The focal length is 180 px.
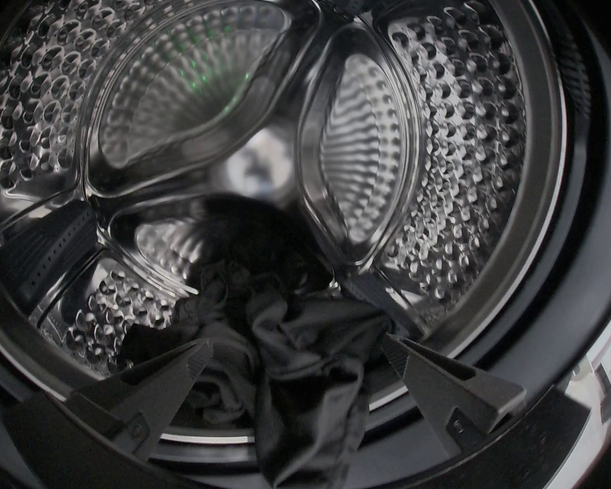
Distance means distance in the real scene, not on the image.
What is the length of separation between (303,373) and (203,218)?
0.222 m

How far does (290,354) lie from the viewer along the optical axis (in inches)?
6.29

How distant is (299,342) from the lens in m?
0.172

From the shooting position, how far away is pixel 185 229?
0.758 feet

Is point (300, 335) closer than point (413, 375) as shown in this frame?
No

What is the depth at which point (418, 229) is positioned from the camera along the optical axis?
0.274 m

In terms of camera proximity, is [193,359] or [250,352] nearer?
[193,359]

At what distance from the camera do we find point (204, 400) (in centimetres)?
10.1

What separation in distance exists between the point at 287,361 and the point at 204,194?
0.208m

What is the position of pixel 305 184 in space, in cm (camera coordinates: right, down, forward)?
(0.0, -7.5, 22.4)

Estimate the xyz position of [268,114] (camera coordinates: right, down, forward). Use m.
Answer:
(-0.037, -0.139, 0.169)

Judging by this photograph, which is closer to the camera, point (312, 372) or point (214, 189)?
point (312, 372)

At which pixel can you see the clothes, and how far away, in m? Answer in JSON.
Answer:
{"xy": [300, 400], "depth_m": 0.122}

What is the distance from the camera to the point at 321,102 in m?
0.179

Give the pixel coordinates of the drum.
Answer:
(449, 117)

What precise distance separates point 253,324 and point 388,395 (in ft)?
0.444

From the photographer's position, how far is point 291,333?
174 mm

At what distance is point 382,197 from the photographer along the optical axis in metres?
0.287

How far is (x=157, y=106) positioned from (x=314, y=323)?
31.8 cm
